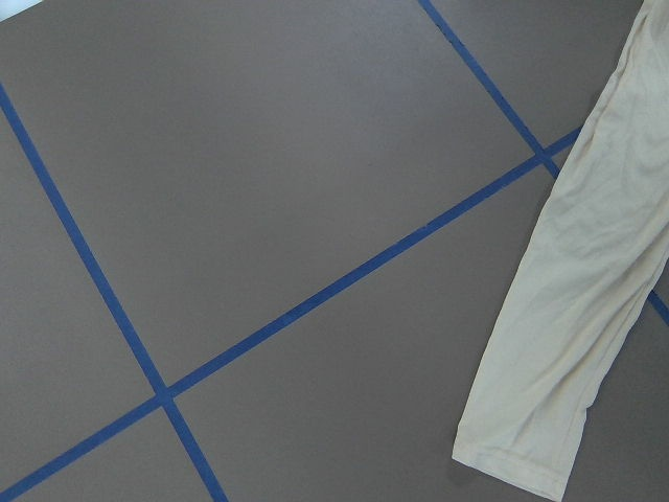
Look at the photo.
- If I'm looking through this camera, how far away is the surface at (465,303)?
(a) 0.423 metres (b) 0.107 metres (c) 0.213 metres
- a
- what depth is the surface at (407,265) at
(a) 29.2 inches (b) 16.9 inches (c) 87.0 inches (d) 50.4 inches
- b
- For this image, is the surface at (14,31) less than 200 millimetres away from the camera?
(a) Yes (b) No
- b
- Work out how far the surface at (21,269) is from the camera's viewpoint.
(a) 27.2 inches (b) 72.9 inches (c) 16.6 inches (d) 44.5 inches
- c
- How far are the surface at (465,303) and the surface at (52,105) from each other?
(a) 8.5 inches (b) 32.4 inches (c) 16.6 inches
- c
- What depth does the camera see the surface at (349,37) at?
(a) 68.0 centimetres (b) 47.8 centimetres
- b
